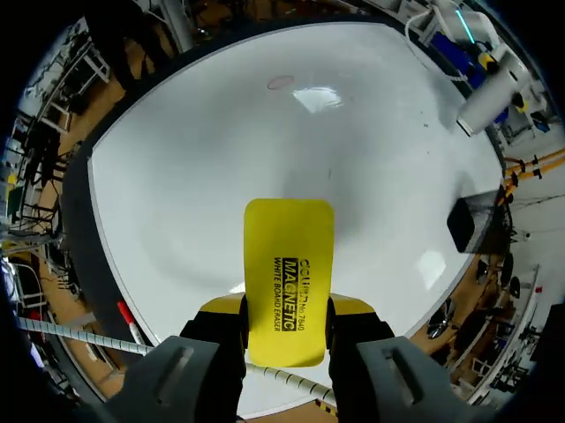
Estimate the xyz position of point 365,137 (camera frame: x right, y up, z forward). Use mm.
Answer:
(106, 106, 219)

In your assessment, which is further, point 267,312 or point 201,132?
point 201,132

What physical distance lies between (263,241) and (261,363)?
76 millimetres

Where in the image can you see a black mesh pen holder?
(463,224)

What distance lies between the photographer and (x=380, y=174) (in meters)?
0.215

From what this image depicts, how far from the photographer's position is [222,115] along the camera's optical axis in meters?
0.213

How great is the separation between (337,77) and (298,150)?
15.9 cm

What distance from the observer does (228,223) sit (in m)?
0.201

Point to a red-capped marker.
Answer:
(128, 321)

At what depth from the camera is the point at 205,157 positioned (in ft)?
0.679

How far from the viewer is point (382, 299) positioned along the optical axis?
0.199 m

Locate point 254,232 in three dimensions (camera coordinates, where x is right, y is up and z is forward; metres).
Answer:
(-0.016, -0.008, 0.090)

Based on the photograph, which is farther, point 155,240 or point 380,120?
point 380,120

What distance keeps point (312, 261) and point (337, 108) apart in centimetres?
22.4

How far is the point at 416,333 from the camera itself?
20.3 cm

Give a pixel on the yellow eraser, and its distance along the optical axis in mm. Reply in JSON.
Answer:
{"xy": [288, 278], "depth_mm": 88}

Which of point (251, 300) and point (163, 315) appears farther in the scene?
point (163, 315)

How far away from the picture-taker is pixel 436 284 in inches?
8.05

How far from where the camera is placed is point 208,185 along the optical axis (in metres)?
0.204

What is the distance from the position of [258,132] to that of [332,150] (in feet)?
0.309
